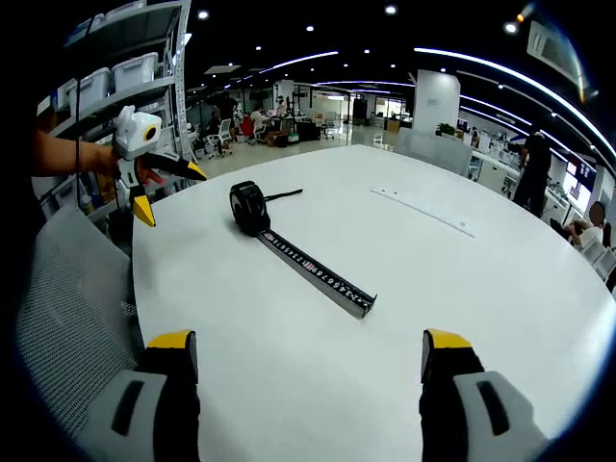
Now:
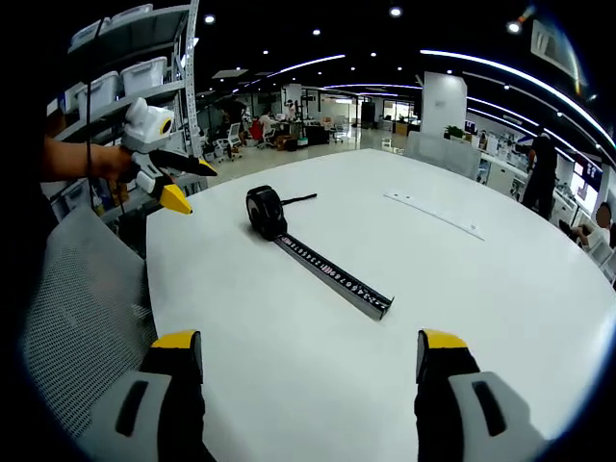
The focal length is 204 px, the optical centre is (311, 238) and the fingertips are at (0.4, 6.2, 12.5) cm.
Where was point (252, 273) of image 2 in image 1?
[235, 270]
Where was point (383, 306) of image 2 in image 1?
[366, 303]
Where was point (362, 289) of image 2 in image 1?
[344, 286]
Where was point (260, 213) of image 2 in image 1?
[243, 208]
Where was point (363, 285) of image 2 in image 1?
[345, 282]
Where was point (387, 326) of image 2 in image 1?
[370, 325]
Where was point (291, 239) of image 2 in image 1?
[273, 235]
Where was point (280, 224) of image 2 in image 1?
[263, 220]
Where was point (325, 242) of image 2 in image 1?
[309, 238]
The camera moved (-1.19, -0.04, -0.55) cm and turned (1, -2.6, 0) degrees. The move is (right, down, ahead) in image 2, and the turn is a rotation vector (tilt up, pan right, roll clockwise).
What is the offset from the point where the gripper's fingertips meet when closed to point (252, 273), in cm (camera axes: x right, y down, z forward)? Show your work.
In image 1: (235, 270)
Lens distortion: small
Without the rotation = (235, 270) rotated by (-1, 2.6, 0) degrees = (245, 273)
Shift in x = 245 - 252 = -7 px, too small to triangulate
Depth by eye ~ 29.4 cm
Right of the camera ~ -8.8 cm
Down from the camera ~ 5.3 cm
Offset = (right, down, depth) - fingertips = (-8.8, 5.3, 29.4) - (0.4, 6.2, 12.5) = (-9.2, -0.9, 16.9) cm
Between the fingers? no
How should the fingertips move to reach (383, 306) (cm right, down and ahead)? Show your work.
In image 1: (366, 303)
Lens distortion: small
Without the rotation = (366, 303) rotated by (-1, 2.6, 0) degrees = (376, 308)
Shift in x = 376 - 383 = -7 px, too small to triangulate
Depth by eye ~ 22.4 cm
Right of the camera ~ 8.7 cm
Down from the camera ~ 8.1 cm
Offset = (right, down, depth) - fingertips = (8.7, 8.1, 22.4) - (0.4, 6.2, 12.5) = (8.3, 1.9, 9.9) cm
Between the fingers? no
